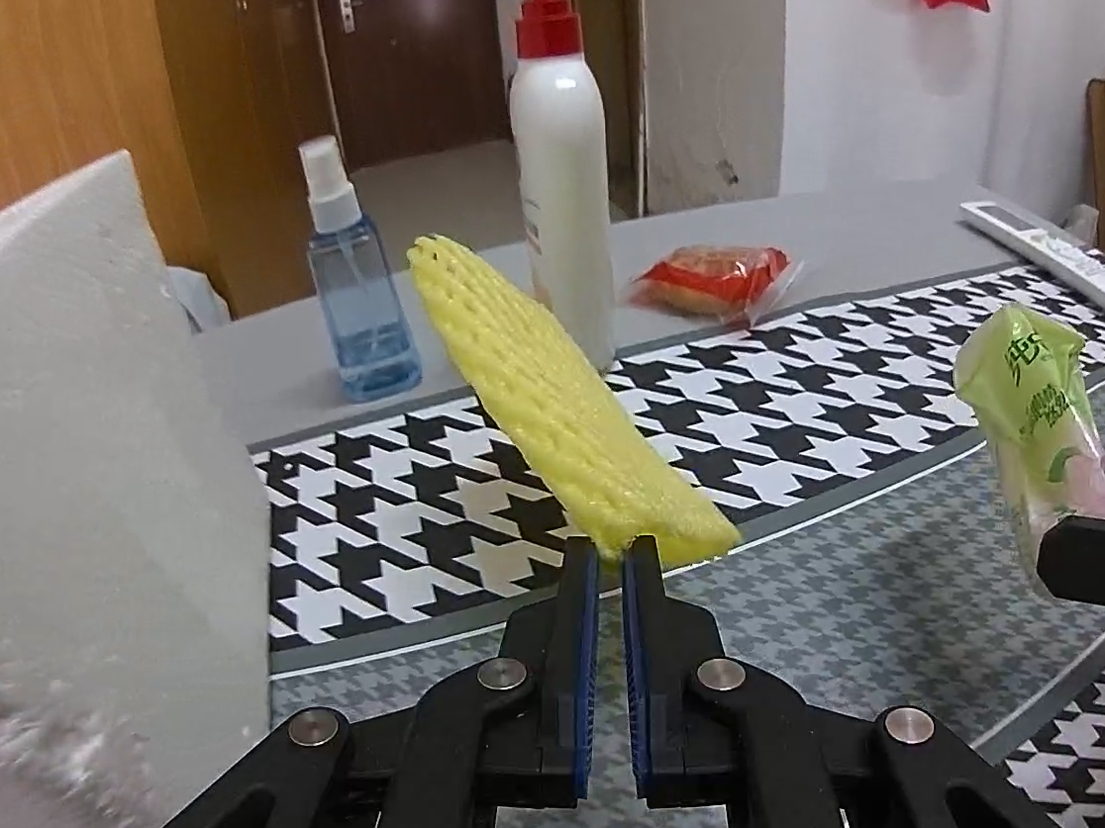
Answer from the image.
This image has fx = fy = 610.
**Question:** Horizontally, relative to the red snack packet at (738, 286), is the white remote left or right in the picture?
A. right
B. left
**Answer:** A.

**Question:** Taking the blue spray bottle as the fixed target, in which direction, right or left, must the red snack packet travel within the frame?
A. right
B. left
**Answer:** B.

